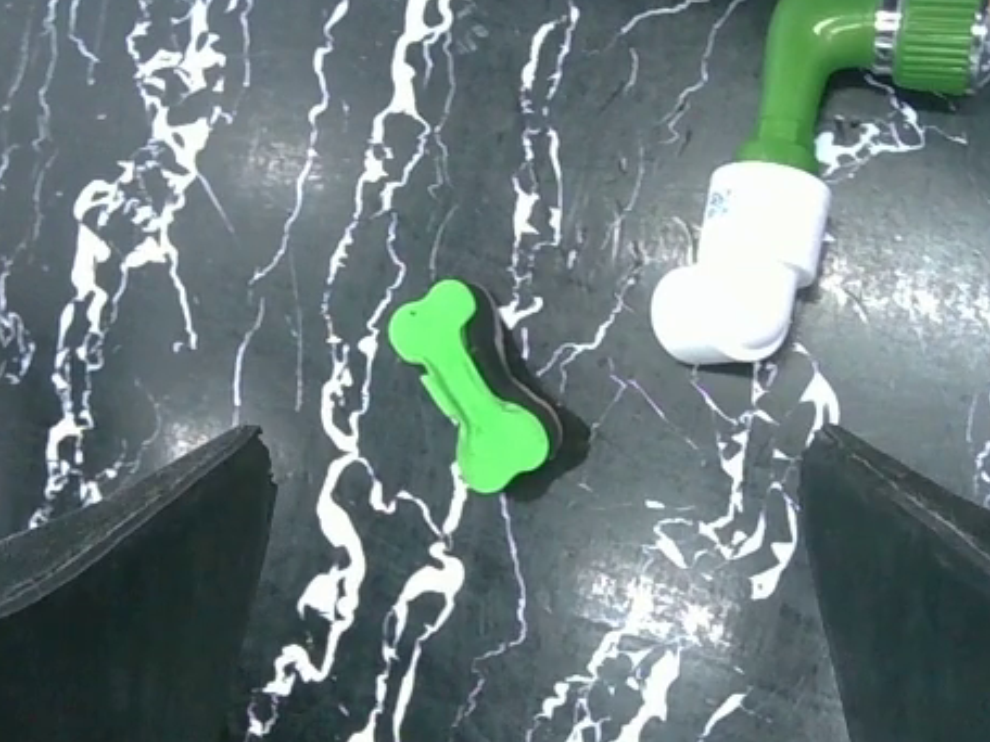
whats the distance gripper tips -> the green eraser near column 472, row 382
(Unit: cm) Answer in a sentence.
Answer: From the end effector fingertips to the green eraser near column 472, row 382 it is 17.8 cm.
